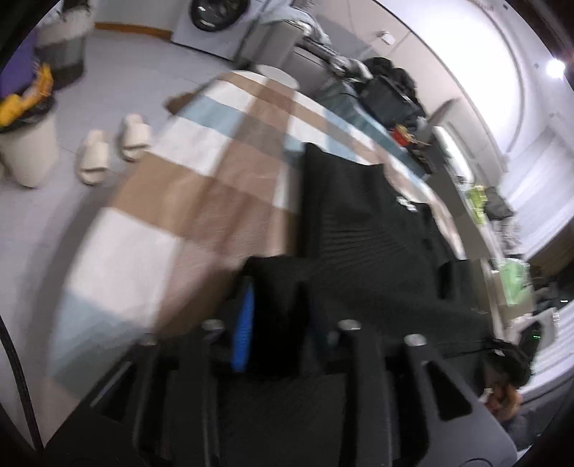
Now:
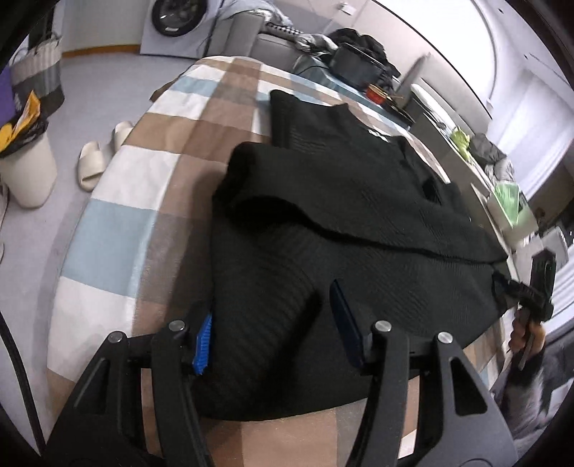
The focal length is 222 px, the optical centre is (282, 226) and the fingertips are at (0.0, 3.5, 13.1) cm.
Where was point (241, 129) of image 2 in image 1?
[262, 200]
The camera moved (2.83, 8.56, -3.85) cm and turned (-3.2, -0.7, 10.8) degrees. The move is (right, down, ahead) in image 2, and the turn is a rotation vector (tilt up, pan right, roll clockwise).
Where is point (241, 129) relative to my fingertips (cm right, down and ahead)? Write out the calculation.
Match in image 1: (262, 200)
Lens distortion: too large to triangulate
Depth by eye ≈ 25.2 cm
Right of the camera ≈ -5.1 cm
Down from the camera ≈ -12.0 cm
From the fingertips = (right, down, depth) - fingertips = (-5.1, -12.0, 25.2) - (0.0, 3.5, 13.1) = (-5.1, -15.5, 12.1) cm
Between the fingers? no
